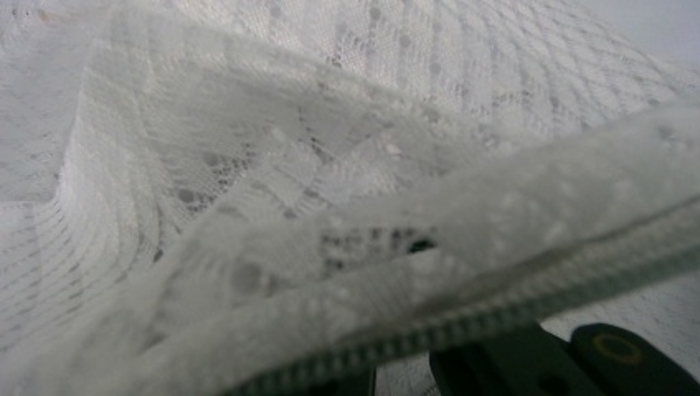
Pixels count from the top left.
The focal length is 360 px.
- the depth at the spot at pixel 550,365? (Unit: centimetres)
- Around 5 cm
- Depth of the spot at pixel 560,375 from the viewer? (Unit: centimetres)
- Around 5 cm
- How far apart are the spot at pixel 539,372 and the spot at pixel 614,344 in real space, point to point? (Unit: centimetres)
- Around 2 cm
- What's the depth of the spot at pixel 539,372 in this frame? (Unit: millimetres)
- Around 47 mm
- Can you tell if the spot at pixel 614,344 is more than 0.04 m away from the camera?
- Yes
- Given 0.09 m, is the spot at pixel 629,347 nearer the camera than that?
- Yes
